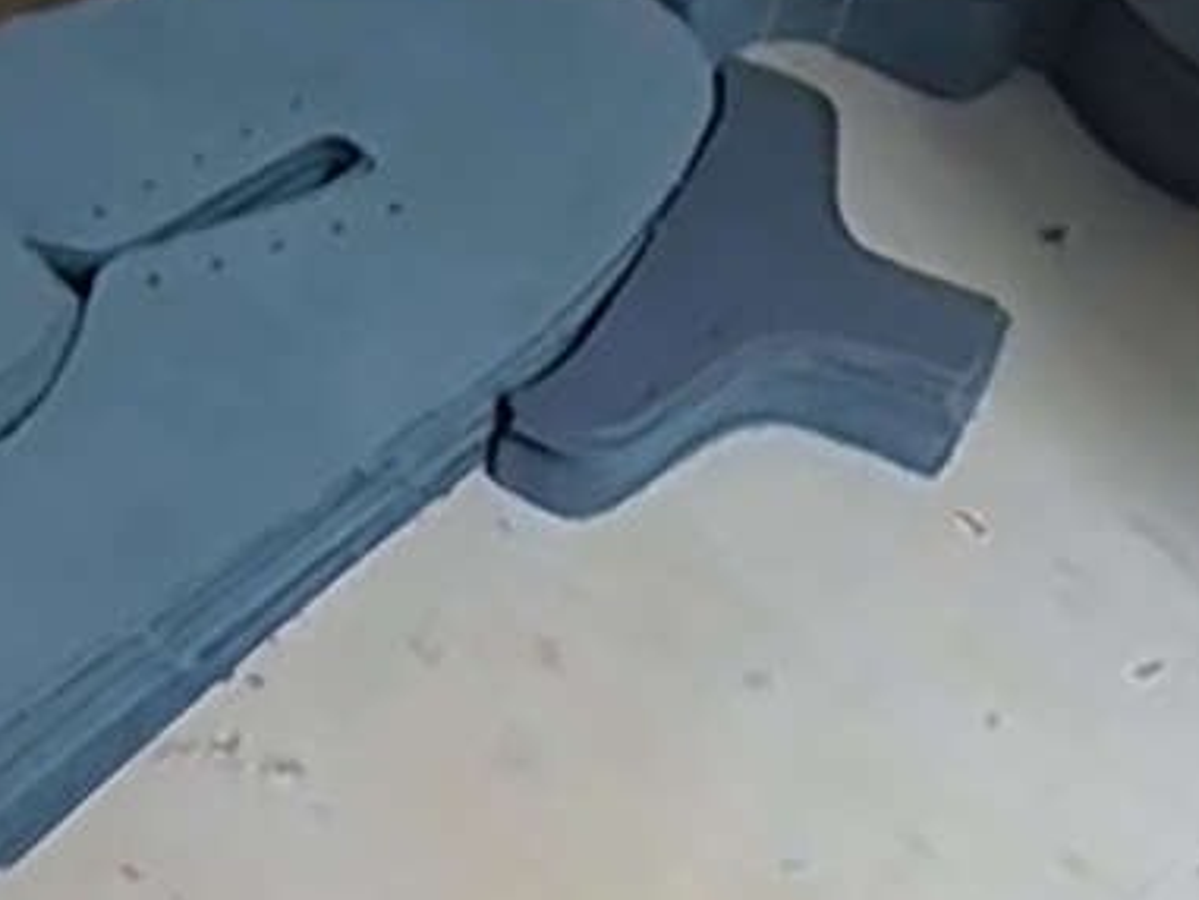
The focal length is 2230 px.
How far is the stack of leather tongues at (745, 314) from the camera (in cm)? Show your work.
Opposite edges: (822, 93), (554, 513)
Actual size ≈ 12.0 cm
Size in the image = √((822 - 554)² + (513 - 93)²) = 498 px
Depth = focal length · actual size / size in the image = 2230 · 12.0 / 498 = 53.7 cm
